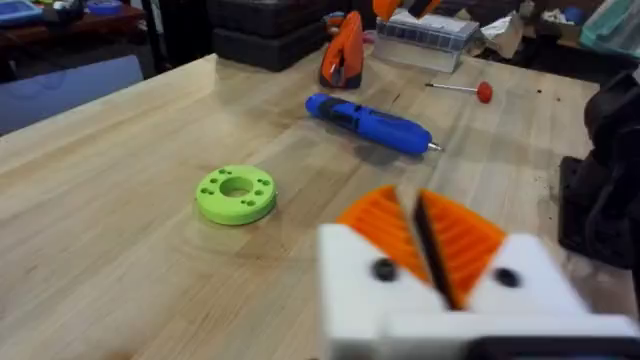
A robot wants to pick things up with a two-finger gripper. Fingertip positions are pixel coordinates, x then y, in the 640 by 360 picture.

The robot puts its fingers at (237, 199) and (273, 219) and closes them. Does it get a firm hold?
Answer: Yes

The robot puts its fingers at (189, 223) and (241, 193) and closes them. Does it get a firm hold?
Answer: Yes

